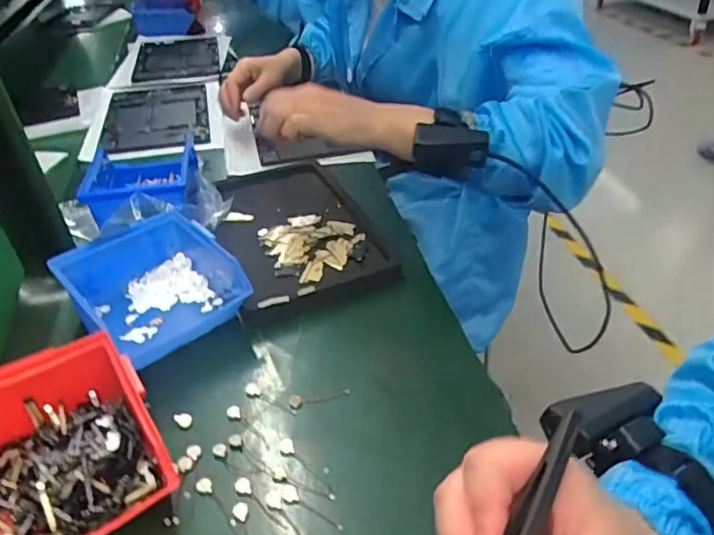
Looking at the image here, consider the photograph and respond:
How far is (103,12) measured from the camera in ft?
4.55

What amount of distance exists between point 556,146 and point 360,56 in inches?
12.68

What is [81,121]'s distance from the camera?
870 millimetres

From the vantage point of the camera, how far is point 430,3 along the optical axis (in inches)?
24.27

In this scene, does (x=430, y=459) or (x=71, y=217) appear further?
(x=71, y=217)

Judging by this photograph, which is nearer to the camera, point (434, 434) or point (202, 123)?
point (434, 434)

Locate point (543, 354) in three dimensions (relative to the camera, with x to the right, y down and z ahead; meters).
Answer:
(0.409, 0.191, 1.245)

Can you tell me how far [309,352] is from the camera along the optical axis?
1.537 ft

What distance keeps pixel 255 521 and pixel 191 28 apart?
1126 mm

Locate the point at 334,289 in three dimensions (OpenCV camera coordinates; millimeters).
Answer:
(-20, 20, 511)

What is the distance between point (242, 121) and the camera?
801 mm

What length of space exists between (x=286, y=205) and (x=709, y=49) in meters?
1.93

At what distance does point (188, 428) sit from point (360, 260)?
0.729ft

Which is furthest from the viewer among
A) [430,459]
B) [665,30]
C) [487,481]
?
[665,30]

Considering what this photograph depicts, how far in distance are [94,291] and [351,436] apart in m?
0.28

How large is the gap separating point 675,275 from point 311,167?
187.2 centimetres

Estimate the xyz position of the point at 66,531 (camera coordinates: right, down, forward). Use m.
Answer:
(-0.174, 0.158, 0.341)

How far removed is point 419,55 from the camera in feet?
2.18

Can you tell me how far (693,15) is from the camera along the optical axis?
2122mm

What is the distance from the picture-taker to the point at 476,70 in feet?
1.89

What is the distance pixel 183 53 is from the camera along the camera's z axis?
1058 mm

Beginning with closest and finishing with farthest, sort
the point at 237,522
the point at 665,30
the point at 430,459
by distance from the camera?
the point at 237,522, the point at 430,459, the point at 665,30
